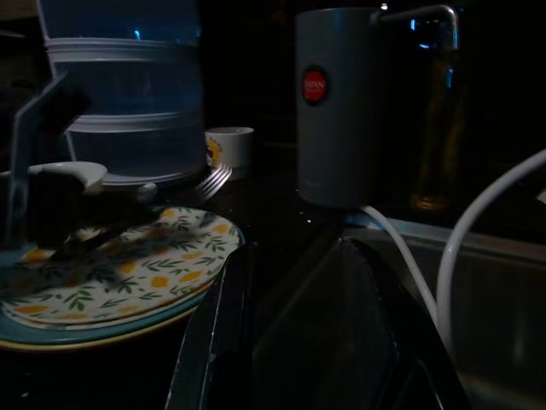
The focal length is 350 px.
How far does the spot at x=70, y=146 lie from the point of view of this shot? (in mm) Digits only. 544
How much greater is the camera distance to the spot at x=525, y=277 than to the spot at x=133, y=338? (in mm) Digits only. 175
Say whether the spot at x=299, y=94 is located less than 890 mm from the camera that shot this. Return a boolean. true
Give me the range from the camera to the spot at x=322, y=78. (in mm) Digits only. 432
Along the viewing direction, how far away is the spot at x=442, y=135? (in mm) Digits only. 435
